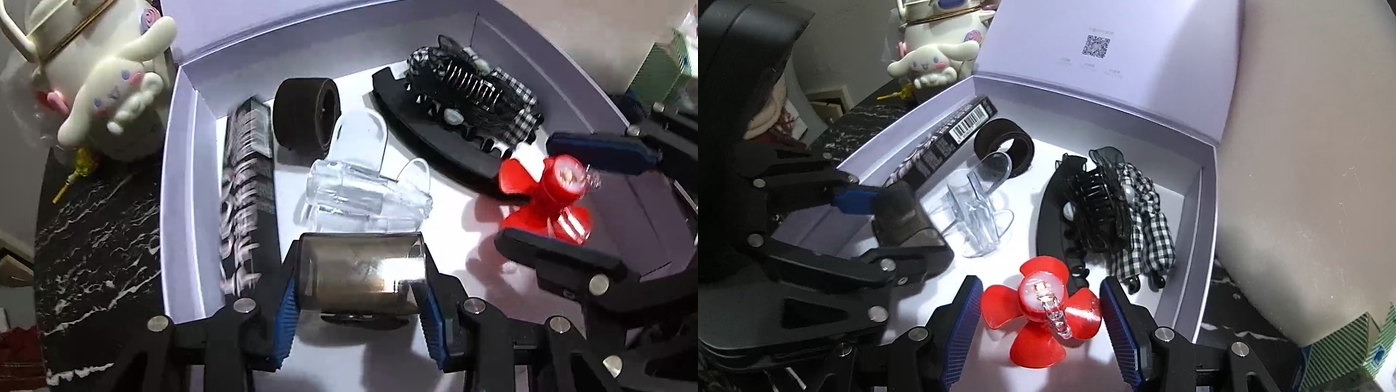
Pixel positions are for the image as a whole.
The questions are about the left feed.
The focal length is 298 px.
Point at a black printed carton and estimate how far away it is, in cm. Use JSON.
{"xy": [248, 194], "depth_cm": 13.8}
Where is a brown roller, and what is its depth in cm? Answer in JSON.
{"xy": [306, 112], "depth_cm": 14.4}
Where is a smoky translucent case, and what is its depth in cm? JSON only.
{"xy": [362, 271], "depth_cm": 9.2}
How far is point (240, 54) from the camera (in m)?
0.165
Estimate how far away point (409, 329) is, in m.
0.122
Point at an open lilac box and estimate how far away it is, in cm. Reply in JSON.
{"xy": [179, 184], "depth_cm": 11.9}
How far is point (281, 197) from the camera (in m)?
0.162
